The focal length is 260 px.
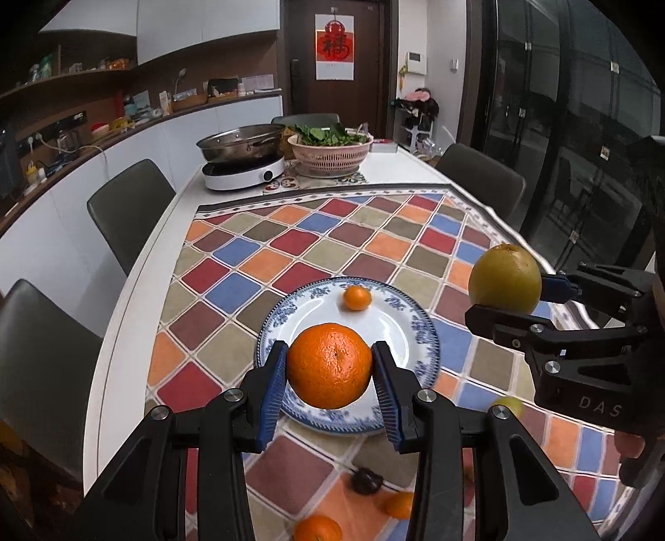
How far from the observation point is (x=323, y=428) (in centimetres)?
21.7

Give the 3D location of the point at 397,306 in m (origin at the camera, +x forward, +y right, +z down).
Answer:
(0.333, 0.091, 0.031)

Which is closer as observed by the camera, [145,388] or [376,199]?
[145,388]

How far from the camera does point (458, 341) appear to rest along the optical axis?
29.9 cm

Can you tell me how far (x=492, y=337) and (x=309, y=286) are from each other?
0.886 feet

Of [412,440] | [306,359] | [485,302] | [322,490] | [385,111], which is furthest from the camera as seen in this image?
[385,111]

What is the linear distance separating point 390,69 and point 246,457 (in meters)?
2.450

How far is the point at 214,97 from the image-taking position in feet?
4.331

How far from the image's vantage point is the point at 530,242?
1.206 meters

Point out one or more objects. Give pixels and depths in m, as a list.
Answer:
- bright orange fruit (329, 365): 0.096 m
- basket (331, 156): 0.596 m
- cloth (333, 246): 0.446 m
- plate (399, 333): 0.308 m

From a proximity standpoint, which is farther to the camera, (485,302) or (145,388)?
(145,388)

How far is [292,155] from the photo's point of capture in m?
0.729

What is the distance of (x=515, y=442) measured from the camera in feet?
0.158

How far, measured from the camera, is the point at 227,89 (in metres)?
1.345

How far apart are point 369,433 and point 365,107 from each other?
241.8cm

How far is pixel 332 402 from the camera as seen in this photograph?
94 millimetres

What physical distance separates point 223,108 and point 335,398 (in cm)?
186.9

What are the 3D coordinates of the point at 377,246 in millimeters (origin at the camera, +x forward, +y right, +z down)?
(445, 84, -65)
